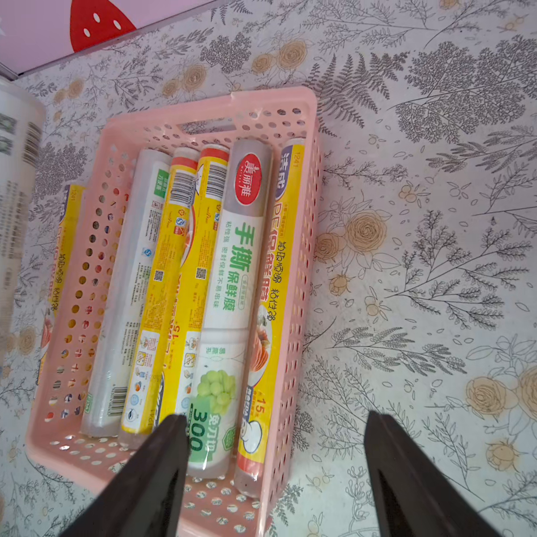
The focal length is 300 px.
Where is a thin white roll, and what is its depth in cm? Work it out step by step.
Pixel: (128, 279)
Edge pixels: (109, 290), (144, 297)
Size in the image = sqrt((144 - 109)^2 + (297 - 290)^2) = 36 px
Real size ≈ 4.1 cm
Depth = focal length * real size / size in the image = 300 * 4.1 / 36 = 34.2 cm
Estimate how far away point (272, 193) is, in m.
0.33
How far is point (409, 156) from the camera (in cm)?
30.3
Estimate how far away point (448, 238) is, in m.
0.27
